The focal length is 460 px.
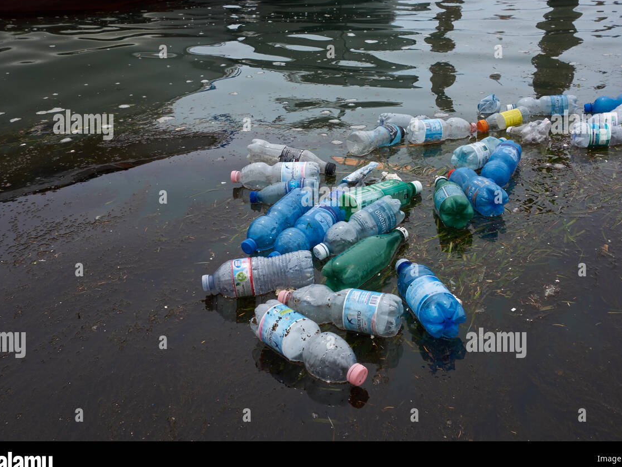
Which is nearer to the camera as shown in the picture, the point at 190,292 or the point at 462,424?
the point at 462,424

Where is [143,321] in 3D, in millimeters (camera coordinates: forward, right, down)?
(2445, -874, 461)

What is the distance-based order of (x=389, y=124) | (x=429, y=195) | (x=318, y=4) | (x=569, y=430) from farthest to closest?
(x=318, y=4)
(x=389, y=124)
(x=429, y=195)
(x=569, y=430)

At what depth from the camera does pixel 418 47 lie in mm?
7540

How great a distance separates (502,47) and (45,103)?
22.0 feet

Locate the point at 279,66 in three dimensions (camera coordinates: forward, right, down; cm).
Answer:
(679, -46, -248)

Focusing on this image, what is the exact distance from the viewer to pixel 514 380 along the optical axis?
6.51 feet

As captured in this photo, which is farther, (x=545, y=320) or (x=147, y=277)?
(x=147, y=277)

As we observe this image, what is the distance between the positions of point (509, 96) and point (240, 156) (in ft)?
10.7

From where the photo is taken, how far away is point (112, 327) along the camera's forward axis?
2427 millimetres

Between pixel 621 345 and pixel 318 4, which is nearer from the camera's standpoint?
pixel 621 345

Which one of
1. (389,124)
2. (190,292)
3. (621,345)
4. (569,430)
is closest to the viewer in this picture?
(569,430)

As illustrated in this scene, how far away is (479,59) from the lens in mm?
6762

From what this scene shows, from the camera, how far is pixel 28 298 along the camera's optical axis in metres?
2.64

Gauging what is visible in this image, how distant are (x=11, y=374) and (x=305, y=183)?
2.07 meters

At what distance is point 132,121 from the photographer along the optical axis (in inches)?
199

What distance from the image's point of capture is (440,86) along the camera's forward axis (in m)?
5.67

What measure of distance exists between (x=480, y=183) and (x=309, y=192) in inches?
47.1

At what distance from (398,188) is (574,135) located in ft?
6.28

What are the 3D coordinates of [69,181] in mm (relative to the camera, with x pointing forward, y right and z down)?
(3885, -2005, -433)

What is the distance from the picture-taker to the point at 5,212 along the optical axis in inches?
137

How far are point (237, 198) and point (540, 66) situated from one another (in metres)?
5.07

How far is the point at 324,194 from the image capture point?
340cm
